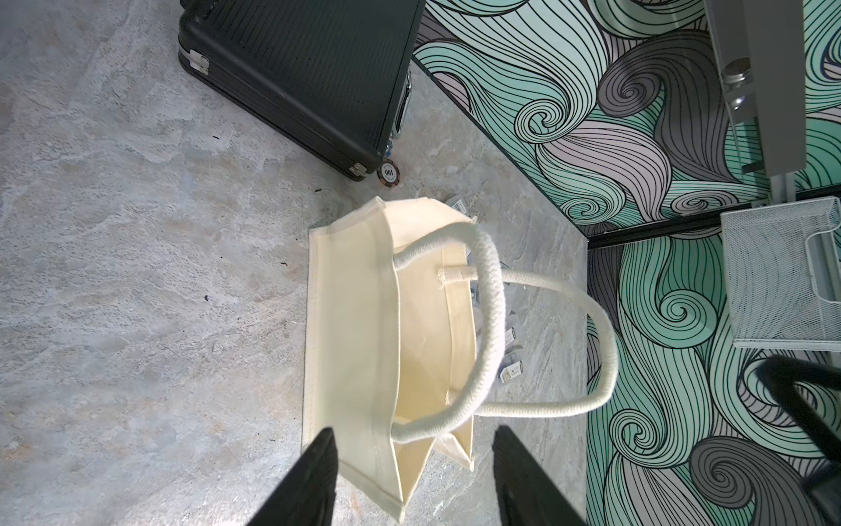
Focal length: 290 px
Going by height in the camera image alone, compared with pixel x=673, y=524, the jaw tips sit higher.
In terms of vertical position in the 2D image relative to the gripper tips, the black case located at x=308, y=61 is further up.
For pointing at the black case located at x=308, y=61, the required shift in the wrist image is up.
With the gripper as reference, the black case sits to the left.
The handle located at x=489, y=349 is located 5 cm from the end effector's fingertips.
